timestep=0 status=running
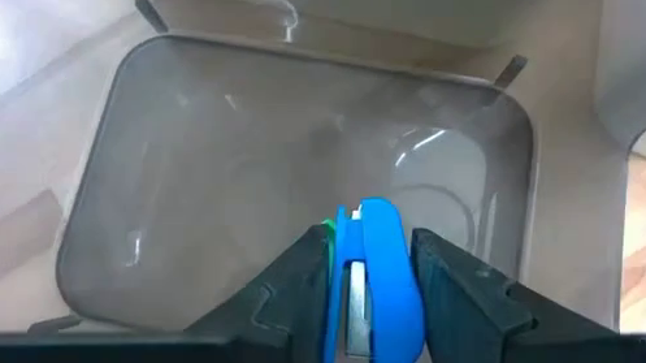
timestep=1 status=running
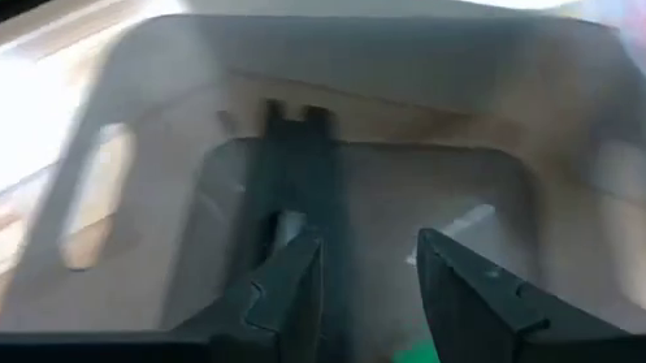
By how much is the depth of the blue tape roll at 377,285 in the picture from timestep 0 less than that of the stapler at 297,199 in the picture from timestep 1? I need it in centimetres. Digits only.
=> 12.2
